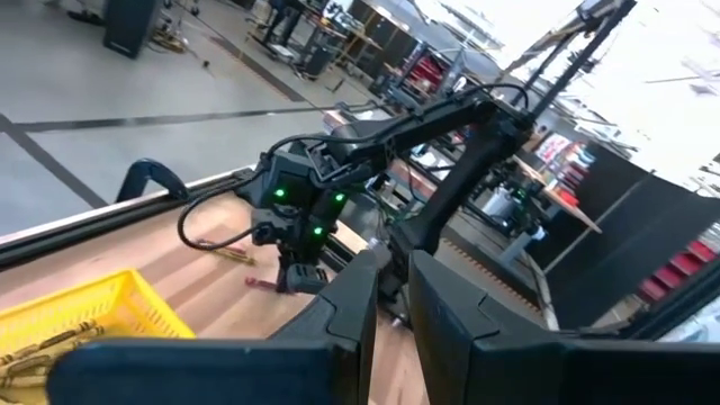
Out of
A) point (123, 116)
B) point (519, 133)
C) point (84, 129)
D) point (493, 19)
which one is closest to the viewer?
point (519, 133)

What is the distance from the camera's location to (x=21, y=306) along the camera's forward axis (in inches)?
11.98

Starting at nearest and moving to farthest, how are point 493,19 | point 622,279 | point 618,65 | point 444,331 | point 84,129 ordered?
point 444,331 < point 84,129 < point 622,279 < point 618,65 < point 493,19

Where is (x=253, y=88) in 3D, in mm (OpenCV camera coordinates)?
(-1264, -1364, 4228)

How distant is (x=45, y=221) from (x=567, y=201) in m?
4.31

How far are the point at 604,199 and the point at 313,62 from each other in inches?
173.69

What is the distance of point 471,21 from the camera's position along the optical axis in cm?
446.8

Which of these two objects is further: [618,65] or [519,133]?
[618,65]

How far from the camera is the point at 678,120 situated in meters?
3.65

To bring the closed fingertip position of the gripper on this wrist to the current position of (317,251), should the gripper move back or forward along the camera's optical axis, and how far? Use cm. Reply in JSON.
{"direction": "forward", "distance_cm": 41.3}

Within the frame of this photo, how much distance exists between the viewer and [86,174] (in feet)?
5.76

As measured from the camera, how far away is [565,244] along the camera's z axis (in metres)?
4.14

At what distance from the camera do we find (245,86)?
414.2cm

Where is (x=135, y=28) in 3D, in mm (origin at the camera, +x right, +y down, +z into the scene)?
(-1921, -1498, 3052)

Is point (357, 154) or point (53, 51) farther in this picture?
point (53, 51)

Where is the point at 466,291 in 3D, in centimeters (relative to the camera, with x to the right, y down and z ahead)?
(2.2, 1.8, 7.6)

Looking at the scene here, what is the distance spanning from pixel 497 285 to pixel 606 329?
312.8 cm

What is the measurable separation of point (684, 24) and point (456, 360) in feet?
16.22

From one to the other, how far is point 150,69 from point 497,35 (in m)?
3.78

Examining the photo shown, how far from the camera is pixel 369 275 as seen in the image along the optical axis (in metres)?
0.09

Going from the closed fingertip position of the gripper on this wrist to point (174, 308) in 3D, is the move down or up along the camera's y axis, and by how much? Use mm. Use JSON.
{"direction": "down", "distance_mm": 110}

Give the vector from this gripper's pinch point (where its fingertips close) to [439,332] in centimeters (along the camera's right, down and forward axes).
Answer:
(0.6, 0.7, -3.4)

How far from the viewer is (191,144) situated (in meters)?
2.54

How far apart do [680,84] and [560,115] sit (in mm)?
1066

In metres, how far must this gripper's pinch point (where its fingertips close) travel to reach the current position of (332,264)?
0.61

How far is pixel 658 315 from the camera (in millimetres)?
568

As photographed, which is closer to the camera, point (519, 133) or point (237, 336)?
point (237, 336)
